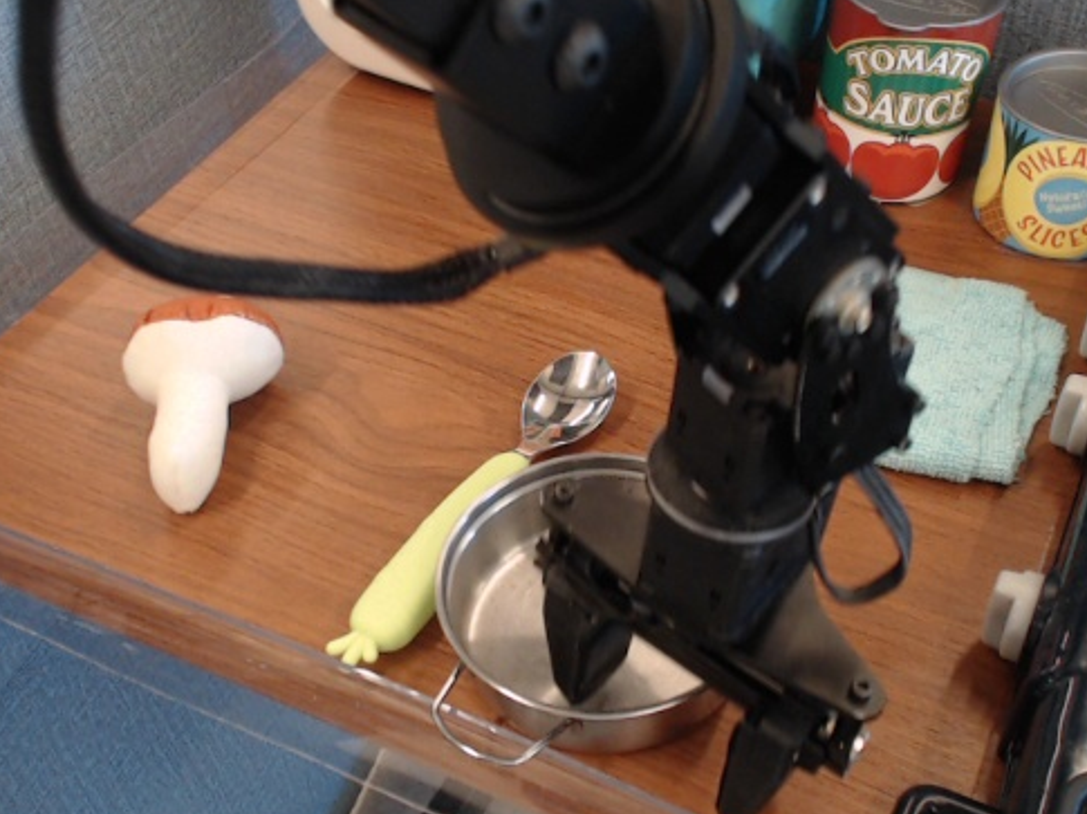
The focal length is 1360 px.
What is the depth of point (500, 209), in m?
0.20
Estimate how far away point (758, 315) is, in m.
0.24
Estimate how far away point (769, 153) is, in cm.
22.2
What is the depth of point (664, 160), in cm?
18.8
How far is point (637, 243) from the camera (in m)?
0.22
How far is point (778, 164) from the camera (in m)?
0.23
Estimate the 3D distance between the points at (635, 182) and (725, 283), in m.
0.04
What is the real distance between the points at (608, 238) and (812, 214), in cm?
3.9
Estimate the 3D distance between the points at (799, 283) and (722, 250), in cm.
1.9
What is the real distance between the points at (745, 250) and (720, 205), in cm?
1.0
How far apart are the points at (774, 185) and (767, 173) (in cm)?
0.3
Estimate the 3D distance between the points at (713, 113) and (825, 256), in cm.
6.1
